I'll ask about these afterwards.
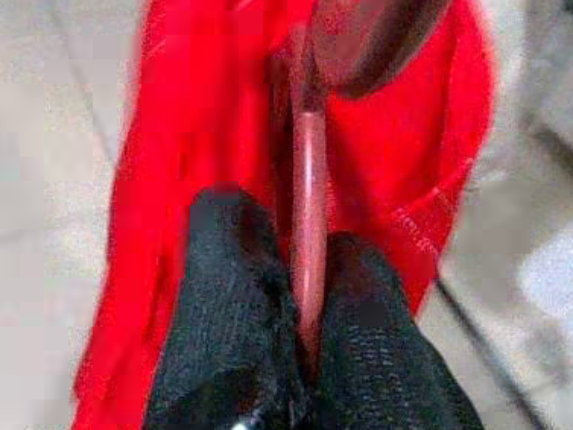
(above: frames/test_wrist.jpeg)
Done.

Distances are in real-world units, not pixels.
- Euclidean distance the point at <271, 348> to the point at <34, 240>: 949 millimeters.
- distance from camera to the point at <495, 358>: 954 millimeters.
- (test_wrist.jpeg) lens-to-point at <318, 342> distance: 69 millimeters.
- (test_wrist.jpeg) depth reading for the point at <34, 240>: 922 millimeters.
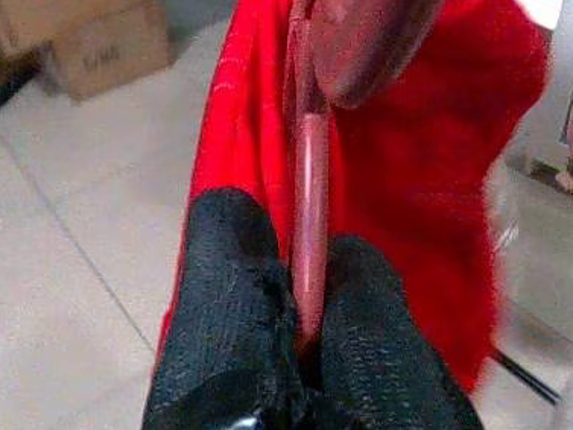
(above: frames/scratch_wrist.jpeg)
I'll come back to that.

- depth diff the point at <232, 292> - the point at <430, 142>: -80 millimeters.
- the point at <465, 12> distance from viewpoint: 131 millimeters.
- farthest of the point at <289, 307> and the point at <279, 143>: The point at <279, 143>.
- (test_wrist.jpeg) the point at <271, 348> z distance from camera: 62 millimeters.
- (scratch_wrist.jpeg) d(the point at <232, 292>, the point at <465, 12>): 95 millimeters.
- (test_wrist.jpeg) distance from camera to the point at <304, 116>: 88 millimeters.
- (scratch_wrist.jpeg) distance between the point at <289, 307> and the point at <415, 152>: 87 millimeters.
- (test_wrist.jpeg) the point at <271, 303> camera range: 67 millimeters.
